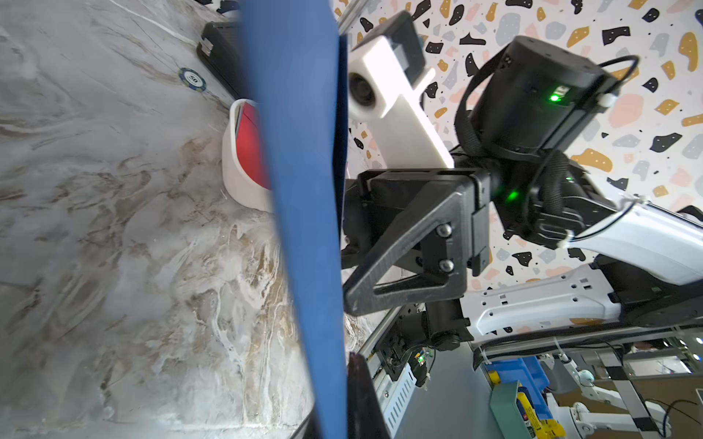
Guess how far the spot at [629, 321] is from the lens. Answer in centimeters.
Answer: 34.0 centimeters.
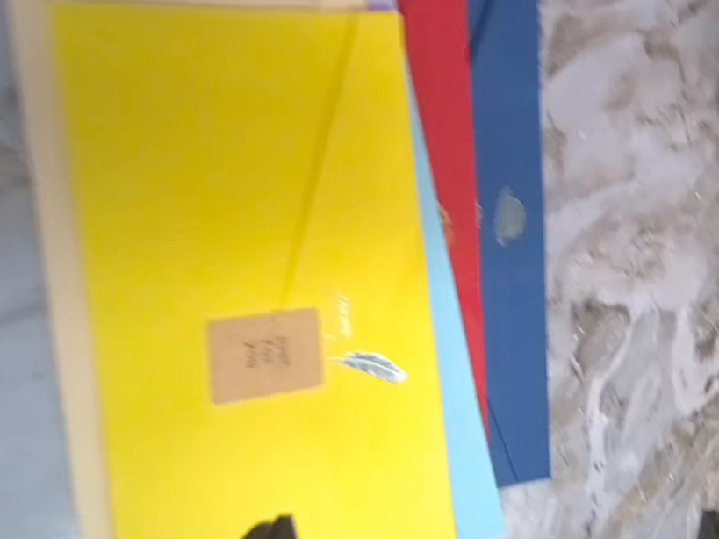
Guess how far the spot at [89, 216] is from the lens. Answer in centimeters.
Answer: 20.6 centimeters.
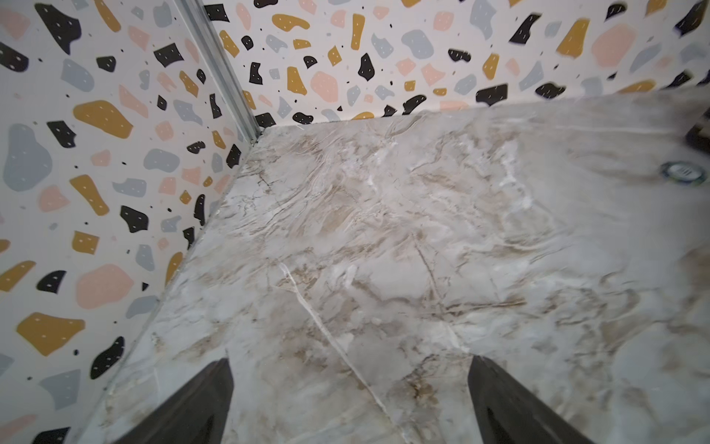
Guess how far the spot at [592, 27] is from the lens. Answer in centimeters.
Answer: 39.2 centimeters.
